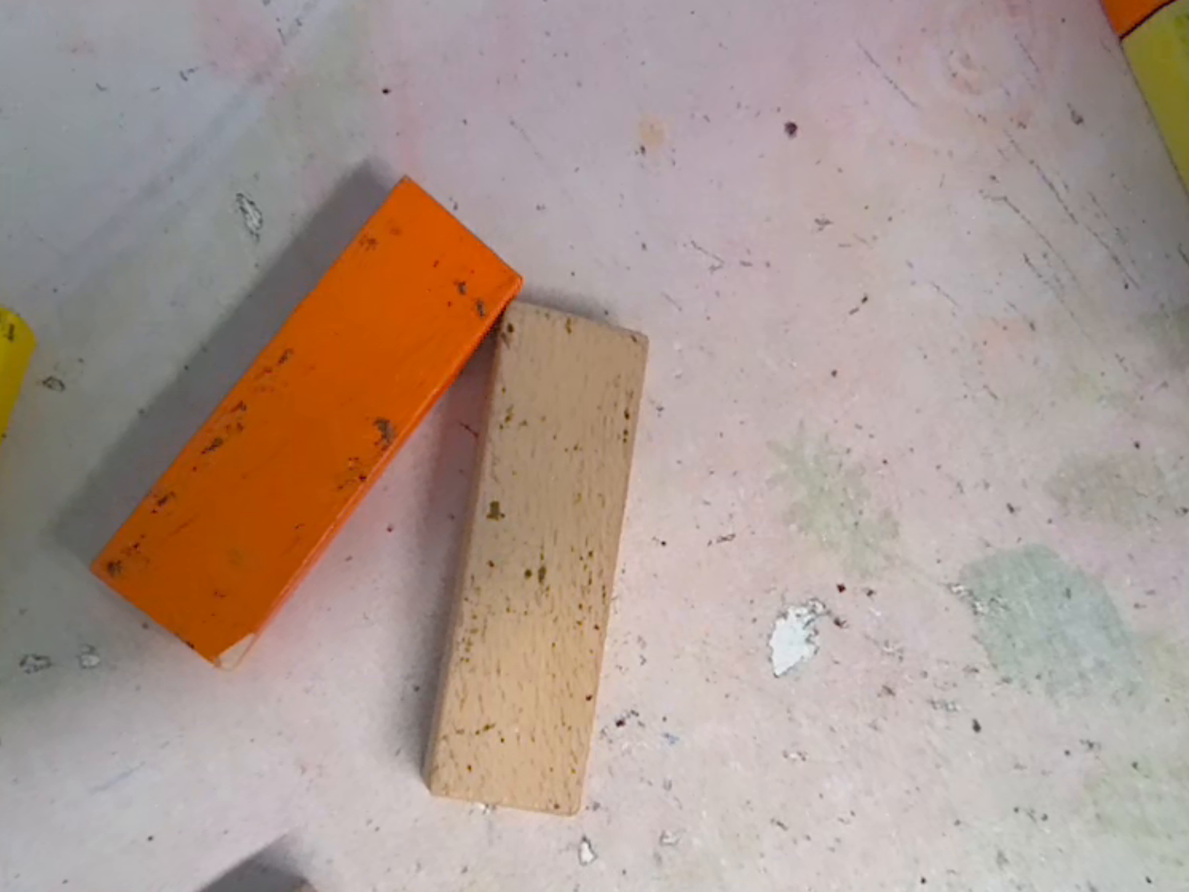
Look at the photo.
gripper aperture needed for the orange block at (240, 513)? Round it. 1 inch
The orange block at (240, 513), length end to end? Round it. 3 inches
